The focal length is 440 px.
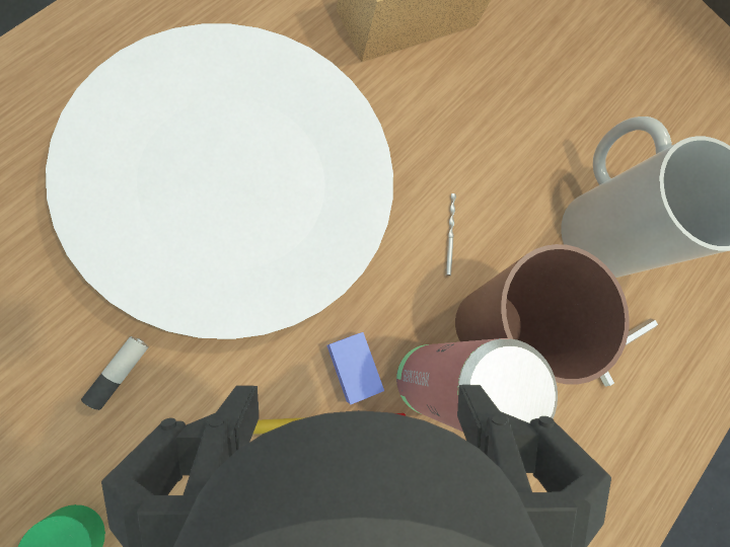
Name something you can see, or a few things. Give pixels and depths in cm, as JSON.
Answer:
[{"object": "cup", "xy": [554, 311], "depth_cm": 32.5}, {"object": "block", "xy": [355, 368], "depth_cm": 31.6}, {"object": "can", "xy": [482, 364], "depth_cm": 21.6}, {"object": "cylinder", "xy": [67, 529], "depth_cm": 26.8}, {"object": "plate", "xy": [219, 181], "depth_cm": 34.2}, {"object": "mug", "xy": [641, 210], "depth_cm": 30.3}]

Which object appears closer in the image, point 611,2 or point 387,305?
point 387,305

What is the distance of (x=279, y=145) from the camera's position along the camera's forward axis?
35.5 centimetres

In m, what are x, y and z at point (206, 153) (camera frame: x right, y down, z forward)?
(-0.124, -0.094, 0.344)

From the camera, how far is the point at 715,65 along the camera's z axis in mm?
457

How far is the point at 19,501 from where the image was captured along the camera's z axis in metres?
0.285

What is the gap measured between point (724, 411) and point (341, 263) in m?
0.360

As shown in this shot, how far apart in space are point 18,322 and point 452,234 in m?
0.325

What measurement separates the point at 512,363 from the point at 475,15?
329mm

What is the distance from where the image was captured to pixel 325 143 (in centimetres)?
35.9

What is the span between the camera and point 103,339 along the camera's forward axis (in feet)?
1.020

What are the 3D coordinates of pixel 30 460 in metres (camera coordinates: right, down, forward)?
(-0.220, 0.123, 0.290)

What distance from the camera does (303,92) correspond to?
35.9 centimetres

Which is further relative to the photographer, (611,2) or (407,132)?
(611,2)

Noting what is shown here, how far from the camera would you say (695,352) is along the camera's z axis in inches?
15.40

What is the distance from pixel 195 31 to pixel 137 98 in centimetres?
6.9

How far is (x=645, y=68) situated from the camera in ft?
1.445

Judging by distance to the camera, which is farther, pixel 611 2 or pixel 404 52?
pixel 611 2
